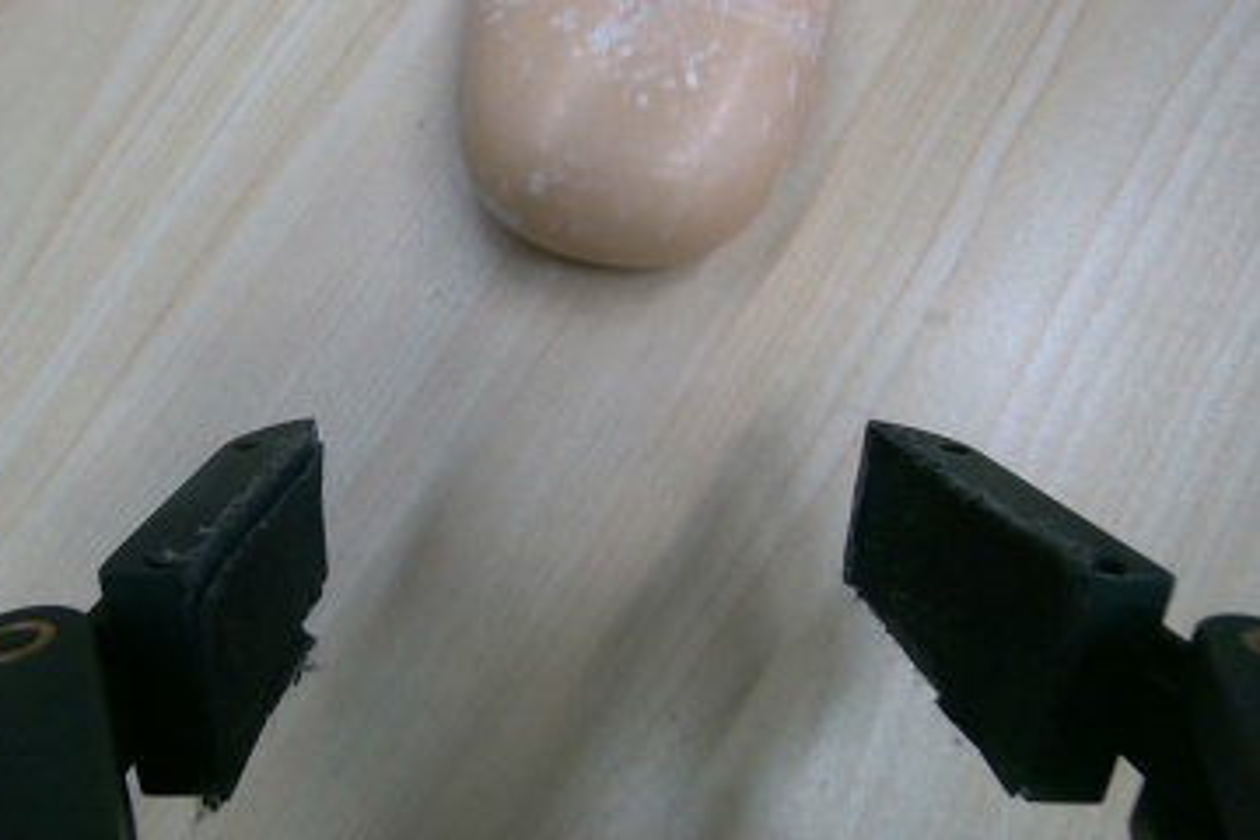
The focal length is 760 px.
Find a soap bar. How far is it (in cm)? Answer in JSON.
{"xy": [631, 96], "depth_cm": 10.9}
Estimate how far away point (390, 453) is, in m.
0.13
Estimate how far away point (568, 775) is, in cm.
11.8
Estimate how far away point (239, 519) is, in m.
0.07
